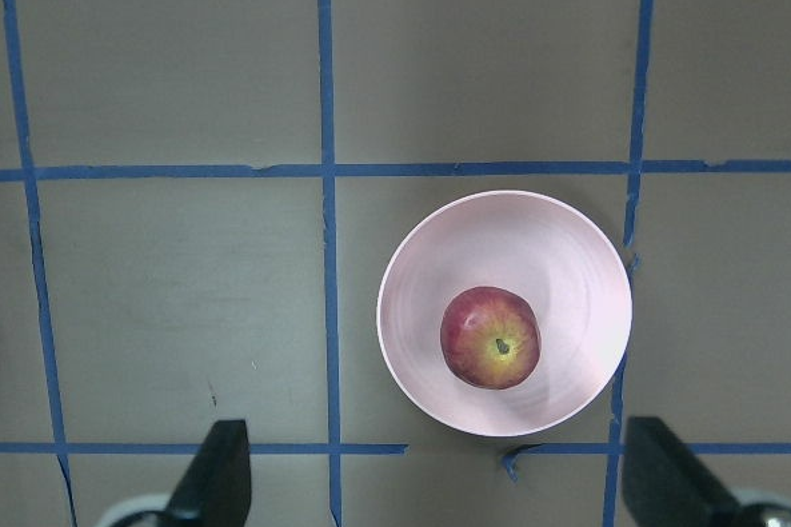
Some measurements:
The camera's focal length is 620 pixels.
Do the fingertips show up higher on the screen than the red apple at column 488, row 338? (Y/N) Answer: N.
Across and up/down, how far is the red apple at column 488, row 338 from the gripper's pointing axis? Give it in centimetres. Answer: right 5.1 and down 5.6
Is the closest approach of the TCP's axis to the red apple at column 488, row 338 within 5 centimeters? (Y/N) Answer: N.
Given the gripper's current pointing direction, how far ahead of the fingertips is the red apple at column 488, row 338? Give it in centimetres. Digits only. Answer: 27.2
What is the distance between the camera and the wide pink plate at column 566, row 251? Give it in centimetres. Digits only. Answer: 48.5
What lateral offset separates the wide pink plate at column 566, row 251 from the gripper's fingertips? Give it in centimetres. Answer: right 11.8
